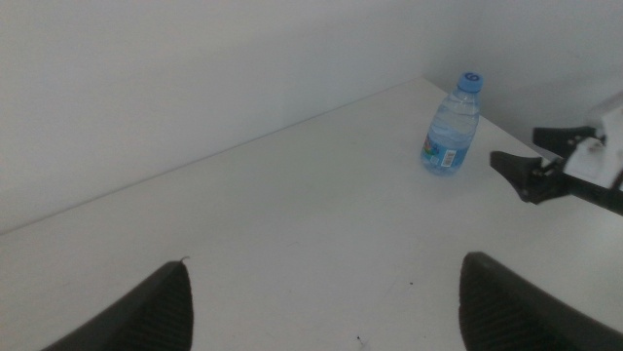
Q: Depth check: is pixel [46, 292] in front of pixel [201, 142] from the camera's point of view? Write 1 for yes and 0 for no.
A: 1
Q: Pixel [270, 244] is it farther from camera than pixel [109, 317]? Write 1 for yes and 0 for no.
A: 1
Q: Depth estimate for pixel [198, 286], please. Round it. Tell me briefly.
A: It's 55 centimeters away.
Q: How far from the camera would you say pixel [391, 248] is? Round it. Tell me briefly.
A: Roughly 60 centimeters from the viewpoint.
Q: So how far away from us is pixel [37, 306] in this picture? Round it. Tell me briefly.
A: About 52 centimeters from the camera.
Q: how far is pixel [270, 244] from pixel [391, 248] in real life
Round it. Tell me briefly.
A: 17 centimeters or so.
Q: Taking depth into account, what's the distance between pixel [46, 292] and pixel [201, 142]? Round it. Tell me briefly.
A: Just about 28 centimeters.
